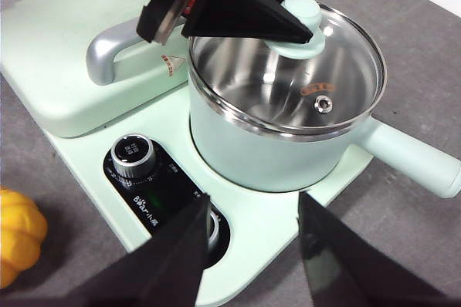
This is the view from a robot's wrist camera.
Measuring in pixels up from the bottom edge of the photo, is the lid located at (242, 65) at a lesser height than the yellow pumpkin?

no

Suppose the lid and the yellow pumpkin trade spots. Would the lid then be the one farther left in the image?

yes

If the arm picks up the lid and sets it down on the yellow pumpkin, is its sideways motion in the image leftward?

yes

